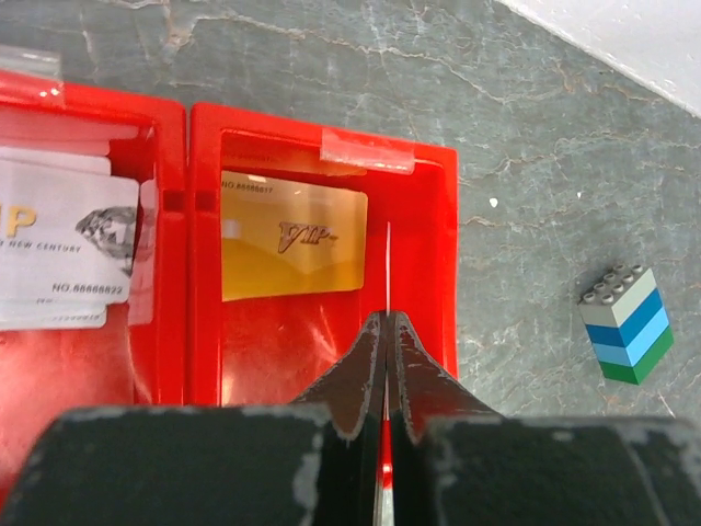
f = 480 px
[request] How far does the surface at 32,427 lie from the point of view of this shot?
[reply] 213 mm
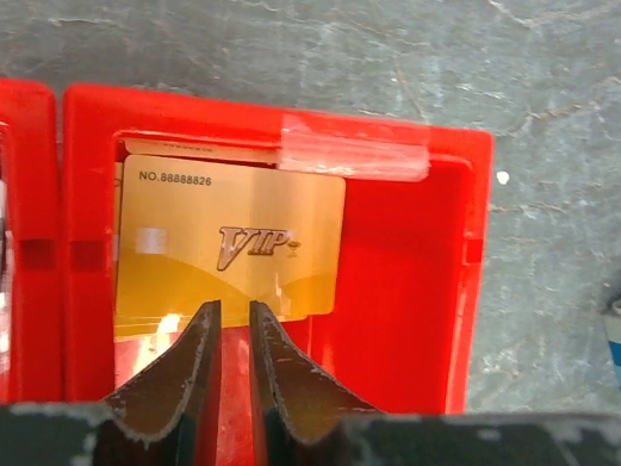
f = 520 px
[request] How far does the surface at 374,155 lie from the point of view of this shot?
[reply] 135 mm
